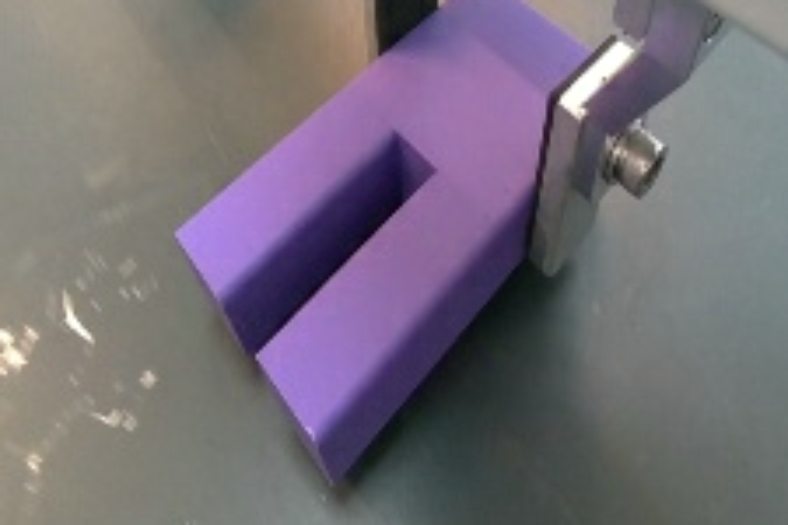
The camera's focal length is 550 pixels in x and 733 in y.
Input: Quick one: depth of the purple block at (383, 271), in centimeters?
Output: 11.4cm
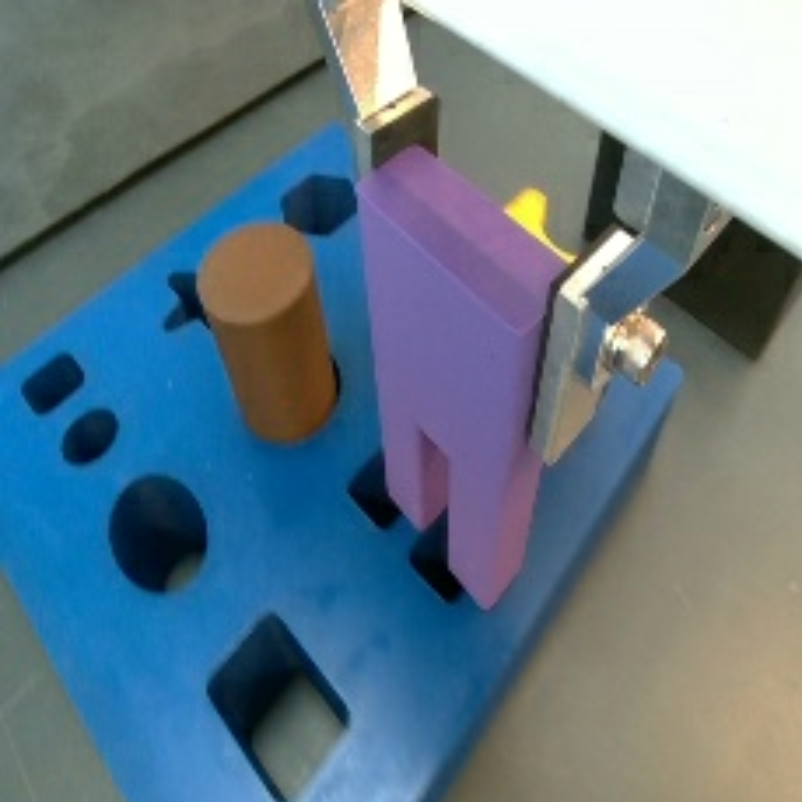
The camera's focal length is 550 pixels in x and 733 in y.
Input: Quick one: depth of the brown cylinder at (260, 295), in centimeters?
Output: 18.7cm
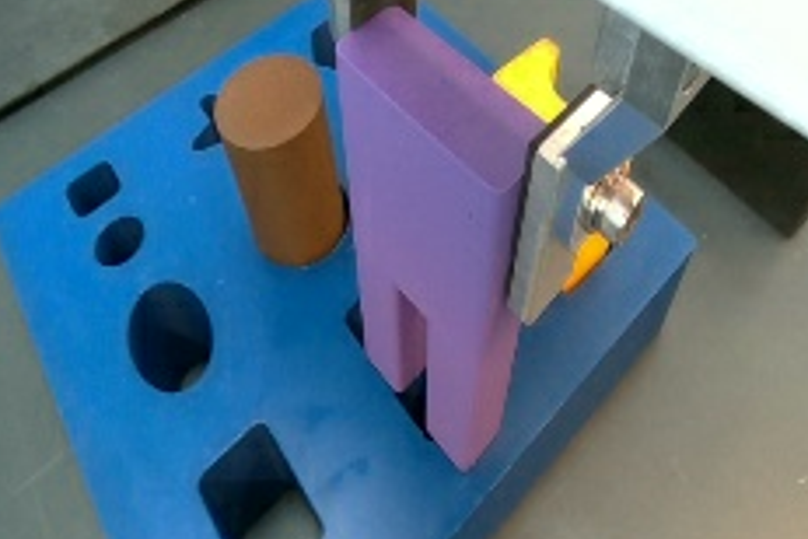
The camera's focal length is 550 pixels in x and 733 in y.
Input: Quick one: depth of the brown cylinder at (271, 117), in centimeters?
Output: 19.8cm
